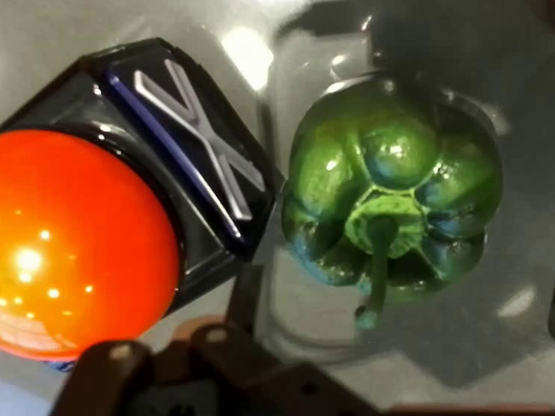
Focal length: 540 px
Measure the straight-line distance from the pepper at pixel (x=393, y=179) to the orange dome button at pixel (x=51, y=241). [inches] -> ~4.6 inches
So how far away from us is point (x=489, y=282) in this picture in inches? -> ~11.0 inches
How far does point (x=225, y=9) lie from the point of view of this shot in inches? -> ~9.9 inches
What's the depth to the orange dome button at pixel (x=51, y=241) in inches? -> ~7.3 inches
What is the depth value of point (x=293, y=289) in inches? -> ~11.8 inches
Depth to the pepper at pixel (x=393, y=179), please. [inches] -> ~7.4 inches
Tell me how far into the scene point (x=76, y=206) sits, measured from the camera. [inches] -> ~7.3 inches
